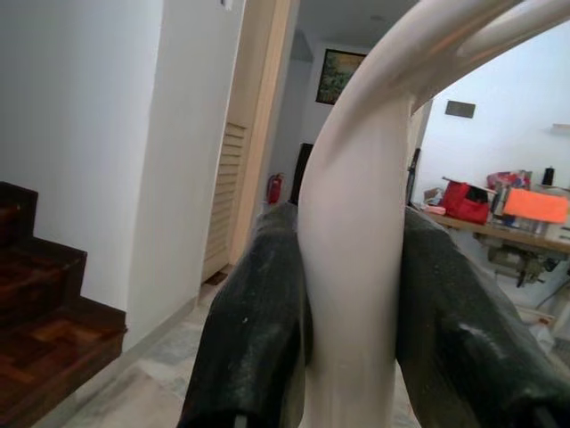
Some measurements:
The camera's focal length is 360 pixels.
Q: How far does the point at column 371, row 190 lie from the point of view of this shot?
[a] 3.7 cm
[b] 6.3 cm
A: b
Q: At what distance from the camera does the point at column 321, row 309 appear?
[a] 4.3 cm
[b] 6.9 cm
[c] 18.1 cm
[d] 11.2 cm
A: b
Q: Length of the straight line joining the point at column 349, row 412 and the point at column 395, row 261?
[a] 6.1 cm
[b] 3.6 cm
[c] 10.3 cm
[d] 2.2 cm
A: b
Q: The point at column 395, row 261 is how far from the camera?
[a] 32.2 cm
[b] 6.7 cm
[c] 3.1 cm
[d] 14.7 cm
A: b
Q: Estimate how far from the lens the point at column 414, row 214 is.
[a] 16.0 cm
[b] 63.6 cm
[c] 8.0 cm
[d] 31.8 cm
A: c
